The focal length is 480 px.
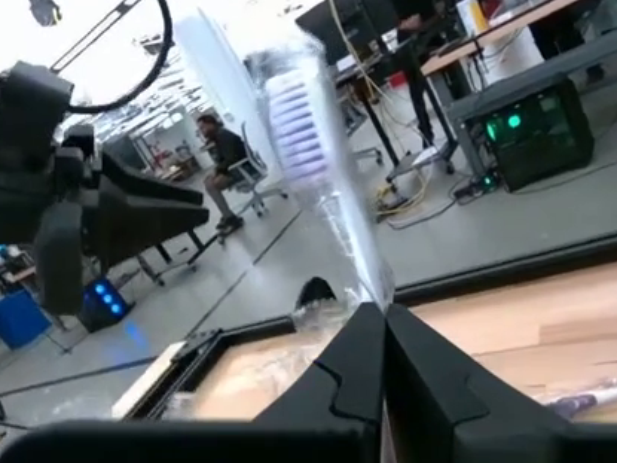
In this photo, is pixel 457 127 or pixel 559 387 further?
pixel 457 127

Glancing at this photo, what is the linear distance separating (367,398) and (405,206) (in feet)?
11.82

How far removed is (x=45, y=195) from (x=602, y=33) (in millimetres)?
3301

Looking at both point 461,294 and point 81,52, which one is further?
point 81,52

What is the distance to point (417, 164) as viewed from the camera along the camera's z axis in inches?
153.00

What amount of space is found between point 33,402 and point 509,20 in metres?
4.38

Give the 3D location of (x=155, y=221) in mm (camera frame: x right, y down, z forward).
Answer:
(-101, -7, 325)

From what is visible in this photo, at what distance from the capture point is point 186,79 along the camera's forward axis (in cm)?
520.3

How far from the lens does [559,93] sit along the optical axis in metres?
2.60

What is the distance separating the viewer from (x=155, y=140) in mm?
5266

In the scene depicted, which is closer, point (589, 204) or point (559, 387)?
point (559, 387)

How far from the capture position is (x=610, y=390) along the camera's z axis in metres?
0.29

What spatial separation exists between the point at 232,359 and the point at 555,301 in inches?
16.33

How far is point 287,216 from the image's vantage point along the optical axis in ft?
16.50

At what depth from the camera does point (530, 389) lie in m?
0.34

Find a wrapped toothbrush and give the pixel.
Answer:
(305,148)

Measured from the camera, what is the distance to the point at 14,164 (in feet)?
0.95

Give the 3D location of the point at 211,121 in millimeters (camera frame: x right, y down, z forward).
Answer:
(-1039, -1191, 5315)
